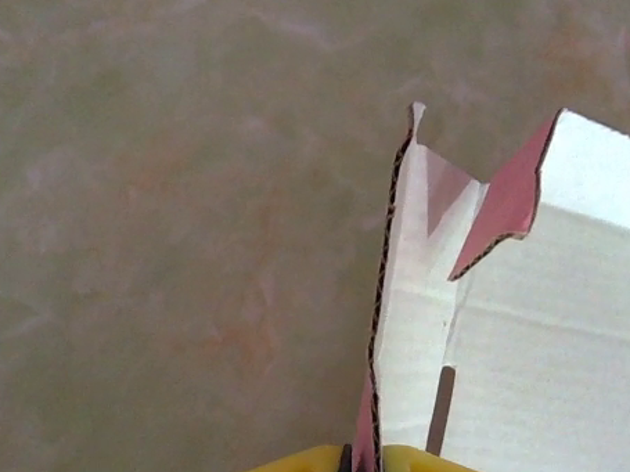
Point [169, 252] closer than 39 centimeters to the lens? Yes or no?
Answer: Yes.
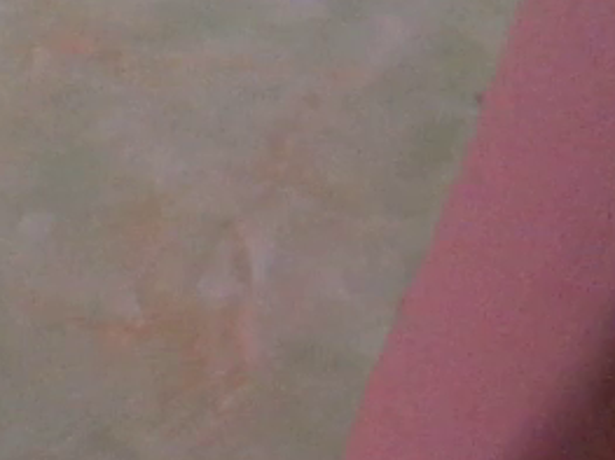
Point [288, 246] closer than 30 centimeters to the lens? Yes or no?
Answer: Yes.
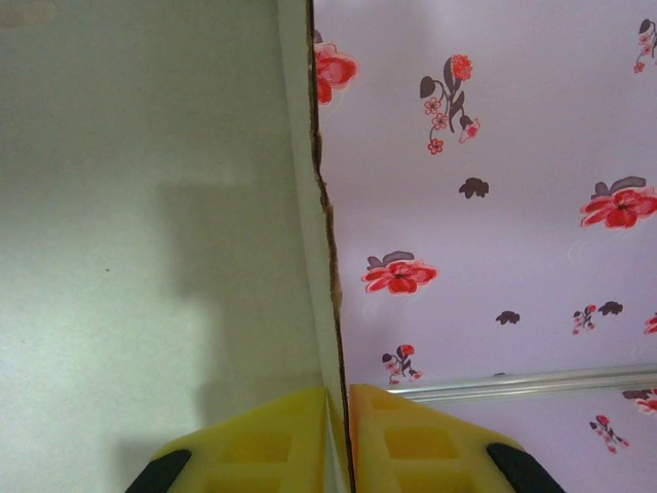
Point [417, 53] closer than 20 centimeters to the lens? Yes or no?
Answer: No.
